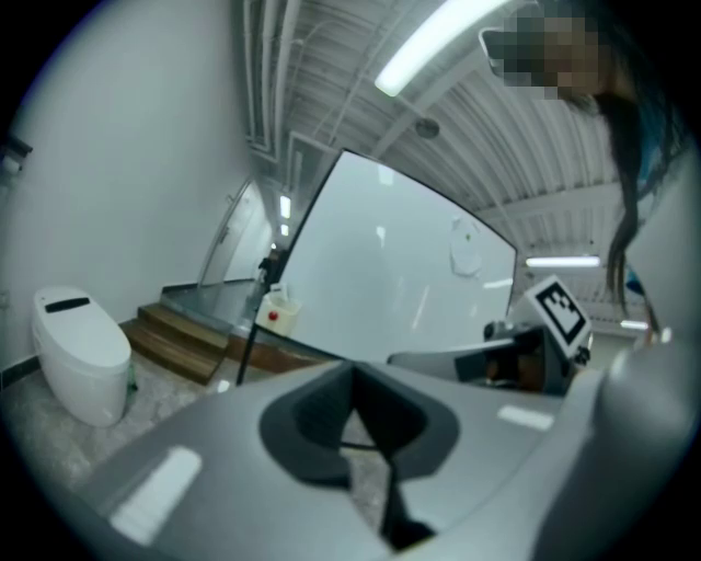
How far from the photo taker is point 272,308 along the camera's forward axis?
509 mm

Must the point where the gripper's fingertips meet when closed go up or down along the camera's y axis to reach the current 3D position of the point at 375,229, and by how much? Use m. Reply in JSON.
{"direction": "up", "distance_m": 0.266}

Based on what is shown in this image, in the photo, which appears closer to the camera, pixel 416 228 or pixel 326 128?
pixel 416 228

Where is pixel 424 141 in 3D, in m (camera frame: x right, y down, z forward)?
(0.819, -1.561, 1.455)

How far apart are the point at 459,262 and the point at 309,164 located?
7.981ft

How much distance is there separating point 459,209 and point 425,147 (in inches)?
56.42

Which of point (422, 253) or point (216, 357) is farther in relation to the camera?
point (216, 357)

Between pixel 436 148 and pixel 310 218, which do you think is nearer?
pixel 310 218

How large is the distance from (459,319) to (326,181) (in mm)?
895

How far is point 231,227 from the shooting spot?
251.3cm

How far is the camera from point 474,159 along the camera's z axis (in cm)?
132.8

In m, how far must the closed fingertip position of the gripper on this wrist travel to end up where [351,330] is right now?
0.547

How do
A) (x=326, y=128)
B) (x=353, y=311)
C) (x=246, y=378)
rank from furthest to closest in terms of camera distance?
(x=326, y=128), (x=246, y=378), (x=353, y=311)

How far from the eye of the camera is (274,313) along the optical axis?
0.498 metres

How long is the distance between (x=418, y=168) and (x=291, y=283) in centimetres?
231.5

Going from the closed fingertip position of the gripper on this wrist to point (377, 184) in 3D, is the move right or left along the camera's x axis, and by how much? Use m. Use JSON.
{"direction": "right", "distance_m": 0.109}

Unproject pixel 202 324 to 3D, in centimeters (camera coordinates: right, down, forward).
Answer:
(-161.9, 48.7, 139.5)

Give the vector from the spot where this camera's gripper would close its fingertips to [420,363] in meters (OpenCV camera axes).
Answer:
(0.048, 0.015, 0.012)

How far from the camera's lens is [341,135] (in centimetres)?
167.2

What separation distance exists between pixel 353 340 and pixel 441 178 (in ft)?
8.025

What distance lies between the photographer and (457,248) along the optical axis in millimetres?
732

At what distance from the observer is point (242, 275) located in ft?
13.322

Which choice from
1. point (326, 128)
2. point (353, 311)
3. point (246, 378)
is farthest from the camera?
point (326, 128)

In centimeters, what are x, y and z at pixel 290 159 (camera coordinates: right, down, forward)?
(-88.5, -175.5, 201.1)

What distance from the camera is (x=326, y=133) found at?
62.80 inches

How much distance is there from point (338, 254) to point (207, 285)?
9.980 feet

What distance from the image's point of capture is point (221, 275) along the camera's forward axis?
285.7cm
